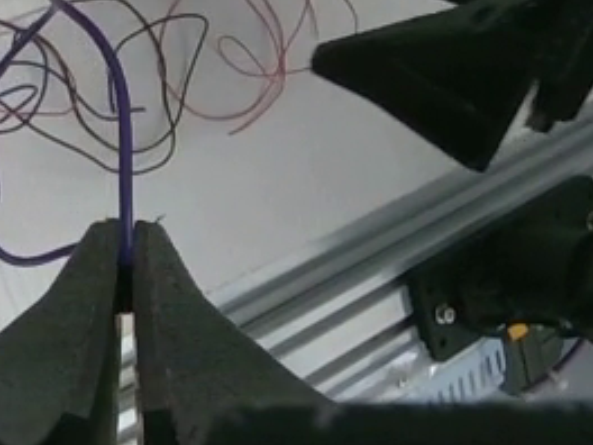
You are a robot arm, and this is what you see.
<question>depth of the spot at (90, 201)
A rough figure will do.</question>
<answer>Its depth is about 0.47 meters.</answer>
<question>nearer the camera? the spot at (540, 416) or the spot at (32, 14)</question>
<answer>The spot at (540, 416), by the look of it.</answer>
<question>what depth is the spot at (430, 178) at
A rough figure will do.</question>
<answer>0.63 meters from the camera.</answer>
